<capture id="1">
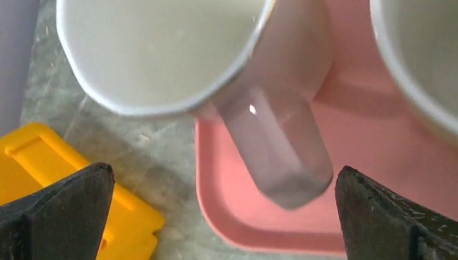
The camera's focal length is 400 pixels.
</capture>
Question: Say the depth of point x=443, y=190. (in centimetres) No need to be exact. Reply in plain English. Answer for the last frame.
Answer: Around 18 cm.

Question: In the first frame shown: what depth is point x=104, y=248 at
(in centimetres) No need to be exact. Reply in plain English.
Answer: 20 cm.

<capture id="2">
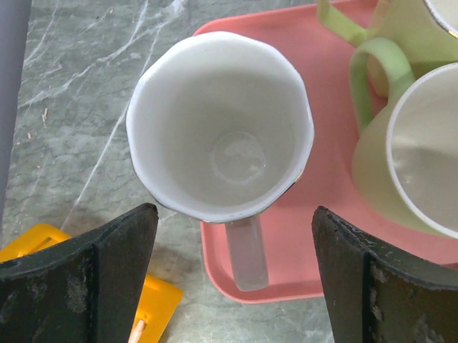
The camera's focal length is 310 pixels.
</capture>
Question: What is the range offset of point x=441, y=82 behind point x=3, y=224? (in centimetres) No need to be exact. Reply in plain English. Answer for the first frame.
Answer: About 9 cm further away.

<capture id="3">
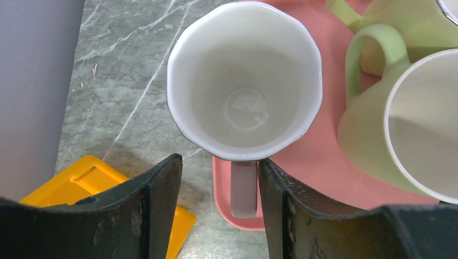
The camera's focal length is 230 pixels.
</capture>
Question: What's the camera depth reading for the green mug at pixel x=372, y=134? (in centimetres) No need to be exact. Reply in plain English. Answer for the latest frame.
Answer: 13 cm.

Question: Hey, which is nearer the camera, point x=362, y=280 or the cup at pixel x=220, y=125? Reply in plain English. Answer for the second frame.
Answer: That would be point x=362, y=280.

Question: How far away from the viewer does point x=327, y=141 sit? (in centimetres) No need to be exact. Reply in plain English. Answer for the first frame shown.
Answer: It's 20 cm away.

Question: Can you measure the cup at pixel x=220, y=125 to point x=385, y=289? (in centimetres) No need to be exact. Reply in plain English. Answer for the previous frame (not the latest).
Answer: Approximately 17 cm.

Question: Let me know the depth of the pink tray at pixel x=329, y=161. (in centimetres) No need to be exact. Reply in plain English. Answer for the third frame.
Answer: 22 cm, roughly.

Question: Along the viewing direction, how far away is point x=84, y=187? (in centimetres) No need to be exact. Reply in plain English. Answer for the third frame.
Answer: It's roughly 20 cm from the lens.

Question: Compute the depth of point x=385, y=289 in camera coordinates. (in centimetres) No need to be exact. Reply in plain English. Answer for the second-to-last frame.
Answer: Around 7 cm.

